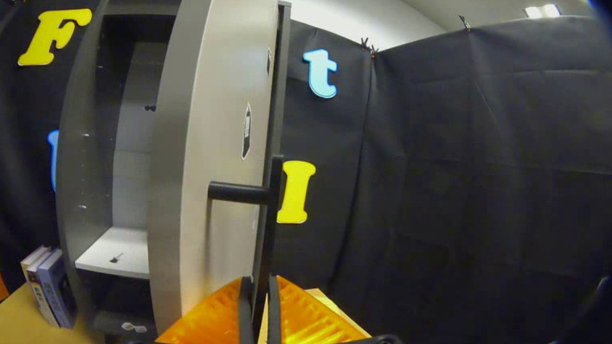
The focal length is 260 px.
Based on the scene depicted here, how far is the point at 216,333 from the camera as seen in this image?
2.94 inches

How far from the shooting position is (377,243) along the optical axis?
111.7cm

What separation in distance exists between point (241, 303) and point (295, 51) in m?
1.165

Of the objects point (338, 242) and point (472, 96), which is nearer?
point (472, 96)

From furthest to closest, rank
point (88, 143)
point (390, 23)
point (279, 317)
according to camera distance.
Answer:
1. point (390, 23)
2. point (88, 143)
3. point (279, 317)

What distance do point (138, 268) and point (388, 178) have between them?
1.025 meters

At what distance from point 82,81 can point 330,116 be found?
0.991 meters

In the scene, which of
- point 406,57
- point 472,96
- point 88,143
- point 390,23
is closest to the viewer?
point 88,143

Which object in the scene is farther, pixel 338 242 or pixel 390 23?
pixel 390 23

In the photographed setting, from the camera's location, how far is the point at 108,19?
1.027 ft

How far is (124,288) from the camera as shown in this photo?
0.529 meters

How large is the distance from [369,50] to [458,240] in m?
1.166

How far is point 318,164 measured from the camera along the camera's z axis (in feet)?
3.725

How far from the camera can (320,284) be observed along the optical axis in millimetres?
1208

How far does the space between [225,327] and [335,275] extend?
1306mm

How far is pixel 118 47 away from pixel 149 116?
224 mm

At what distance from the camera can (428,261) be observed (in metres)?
0.894

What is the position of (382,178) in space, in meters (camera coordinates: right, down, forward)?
(0.354, 0.033, 1.157)

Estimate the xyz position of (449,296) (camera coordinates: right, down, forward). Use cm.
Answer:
(58.6, 54.3, 78.4)

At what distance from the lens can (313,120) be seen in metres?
1.107

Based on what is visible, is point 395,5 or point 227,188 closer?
point 227,188

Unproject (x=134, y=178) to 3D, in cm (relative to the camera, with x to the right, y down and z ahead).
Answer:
(-43.7, 2.5, 55.6)

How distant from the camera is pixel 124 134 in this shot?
53.3 cm
